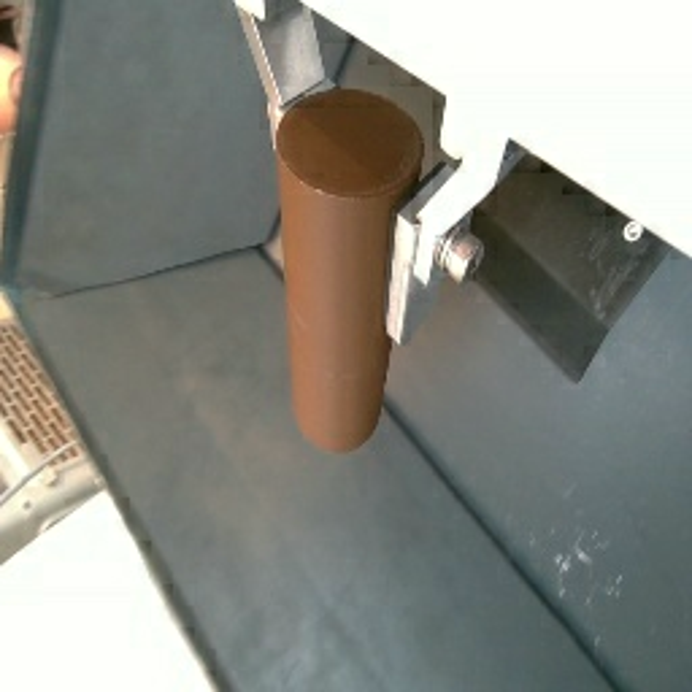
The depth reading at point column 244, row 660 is thirty-one centimetres.
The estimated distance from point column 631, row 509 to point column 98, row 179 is forty-seven centimetres.
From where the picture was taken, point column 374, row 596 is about thirty-two centimetres away.
